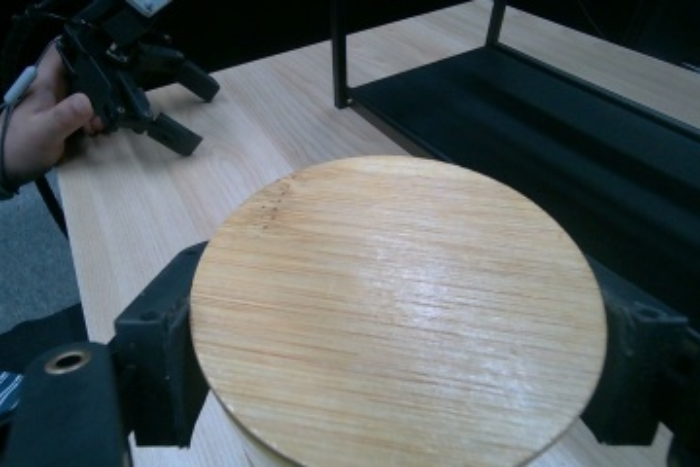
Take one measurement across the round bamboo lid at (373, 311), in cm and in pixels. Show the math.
Real size ≈ 6.1 cm
Edge pixels: (191, 311), (603, 311)
Apparent size = 603 - 191 = 412 px
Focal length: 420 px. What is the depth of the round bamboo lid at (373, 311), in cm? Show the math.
Distance = focal length × real size / apparent size = 420 × 6.1 / 412 = 6.2 cm
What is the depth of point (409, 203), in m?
0.077
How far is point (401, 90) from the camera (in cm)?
40.6
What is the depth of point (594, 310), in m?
0.061
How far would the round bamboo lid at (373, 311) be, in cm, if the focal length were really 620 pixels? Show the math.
Distance = focal length × real size / apparent size = 620 × 6.1 / 412 = 9.2 cm
